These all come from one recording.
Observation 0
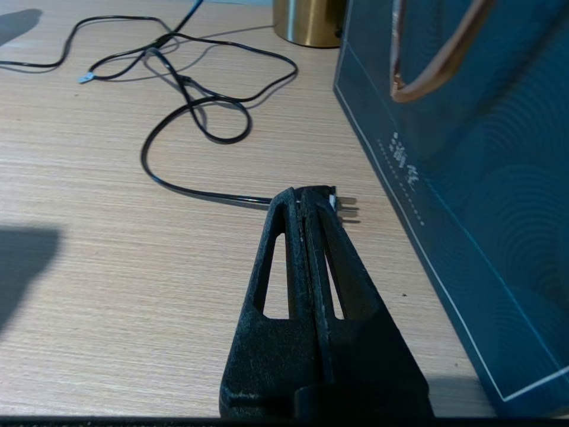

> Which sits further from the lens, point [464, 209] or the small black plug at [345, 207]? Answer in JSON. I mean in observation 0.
{"answer": "small black plug at [345, 207]"}
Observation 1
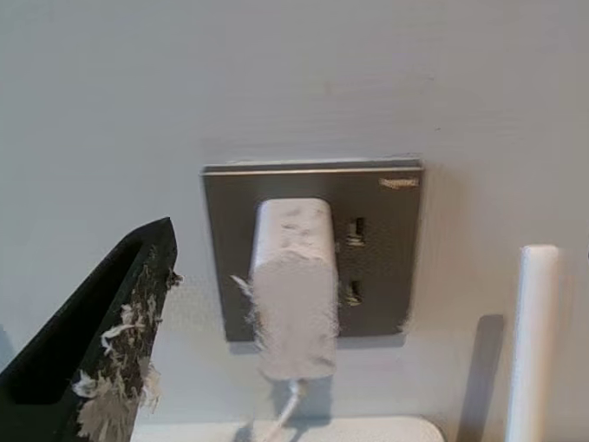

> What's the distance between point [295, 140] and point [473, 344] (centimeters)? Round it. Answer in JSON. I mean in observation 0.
{"answer_cm": 21}
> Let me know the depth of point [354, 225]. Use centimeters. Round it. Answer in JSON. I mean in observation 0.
{"answer_cm": 28}
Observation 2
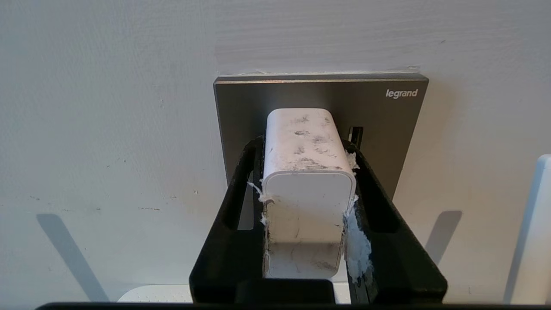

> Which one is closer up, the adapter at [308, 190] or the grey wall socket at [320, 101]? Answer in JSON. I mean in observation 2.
{"answer": "adapter"}
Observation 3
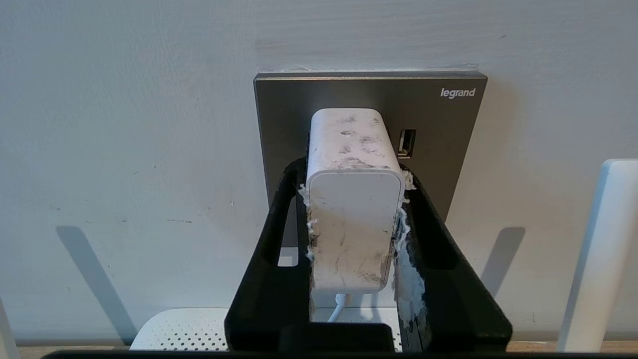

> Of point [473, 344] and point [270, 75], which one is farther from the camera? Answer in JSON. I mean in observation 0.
{"answer": "point [270, 75]"}
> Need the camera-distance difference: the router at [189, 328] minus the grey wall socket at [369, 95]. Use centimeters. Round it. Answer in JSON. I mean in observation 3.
{"answer_cm": 8}
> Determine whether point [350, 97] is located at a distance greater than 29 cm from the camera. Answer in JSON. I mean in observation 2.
{"answer": false}
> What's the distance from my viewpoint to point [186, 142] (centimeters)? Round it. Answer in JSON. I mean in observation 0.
{"answer_cm": 33}
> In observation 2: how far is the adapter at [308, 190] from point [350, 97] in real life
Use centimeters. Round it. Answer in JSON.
{"answer_cm": 5}
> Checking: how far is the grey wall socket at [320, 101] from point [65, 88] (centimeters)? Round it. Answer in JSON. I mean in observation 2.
{"answer_cm": 11}
